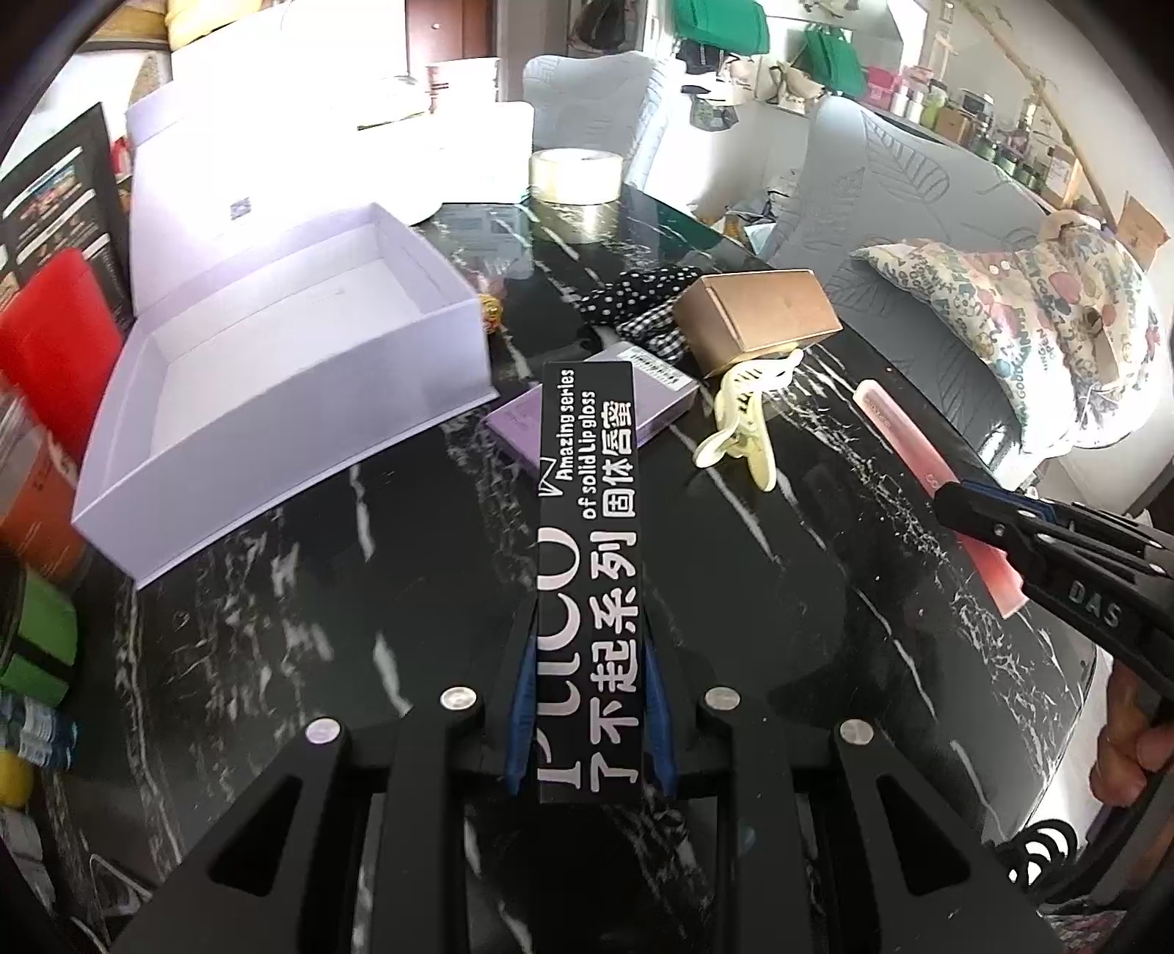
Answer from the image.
Which has more distance from the camera: the purple carton at pixel (660,403) or the black marble table at pixel (307,601)?
purple carton
Jaw opening for the long black lip gloss box at pixel (587,514)? Measure in inches.
1.0
In terms of depth, which comes first from the camera: the gold box at pixel (762,316) or the long black lip gloss box at pixel (587,514)?
long black lip gloss box
